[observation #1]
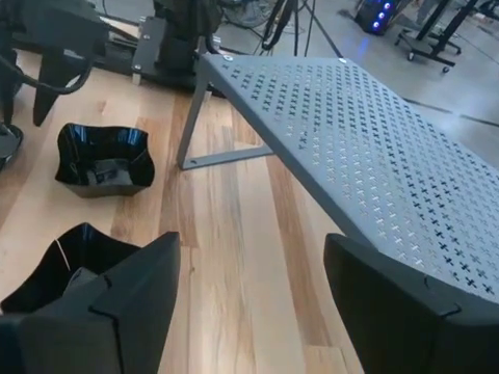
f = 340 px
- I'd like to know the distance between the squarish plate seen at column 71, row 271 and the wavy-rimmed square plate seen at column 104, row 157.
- 5.8 inches
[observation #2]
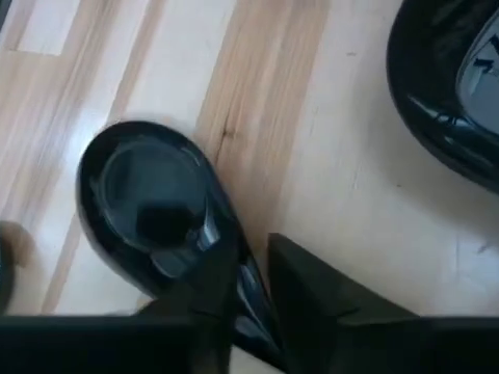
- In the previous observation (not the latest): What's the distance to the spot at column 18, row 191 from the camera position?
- 11.9 inches
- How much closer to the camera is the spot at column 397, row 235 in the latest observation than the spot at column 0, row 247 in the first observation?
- 6.1 inches
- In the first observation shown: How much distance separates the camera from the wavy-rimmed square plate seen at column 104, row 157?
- 14.4 inches
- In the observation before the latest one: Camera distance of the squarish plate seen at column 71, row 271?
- 10.2 inches
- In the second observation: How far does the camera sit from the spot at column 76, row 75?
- 6.3 inches
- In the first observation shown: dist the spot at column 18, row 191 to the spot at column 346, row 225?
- 11.4 inches
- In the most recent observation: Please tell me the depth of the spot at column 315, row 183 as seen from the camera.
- 4.5 inches
